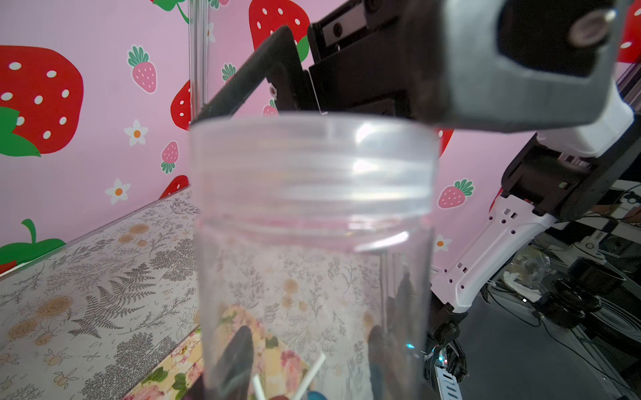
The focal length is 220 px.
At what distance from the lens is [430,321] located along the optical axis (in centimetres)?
39.5

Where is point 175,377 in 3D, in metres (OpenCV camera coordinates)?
(-0.208, 0.240, 0.337)

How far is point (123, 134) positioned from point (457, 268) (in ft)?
2.521

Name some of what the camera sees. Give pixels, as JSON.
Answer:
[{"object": "candies", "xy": [313, 395]}, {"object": "translucent screw lid", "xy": [312, 162]}, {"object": "clear jar", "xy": [312, 249]}]

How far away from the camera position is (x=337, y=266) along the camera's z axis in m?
0.094

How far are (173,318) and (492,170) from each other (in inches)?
30.52

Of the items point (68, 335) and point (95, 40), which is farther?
point (95, 40)

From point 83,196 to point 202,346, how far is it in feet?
1.416

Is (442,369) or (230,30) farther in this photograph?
(230,30)

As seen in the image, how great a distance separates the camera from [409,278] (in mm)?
108

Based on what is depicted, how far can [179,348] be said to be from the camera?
0.370 meters

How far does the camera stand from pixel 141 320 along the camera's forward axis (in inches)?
15.43

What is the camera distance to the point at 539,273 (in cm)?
74.2

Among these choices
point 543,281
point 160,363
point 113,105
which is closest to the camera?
point 160,363

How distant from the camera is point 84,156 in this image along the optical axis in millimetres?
487

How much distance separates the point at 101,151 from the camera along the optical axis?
0.514 meters

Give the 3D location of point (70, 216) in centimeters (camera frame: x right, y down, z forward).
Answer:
(-53.4, 1.8, 49.3)

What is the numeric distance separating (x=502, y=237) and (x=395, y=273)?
33.2cm
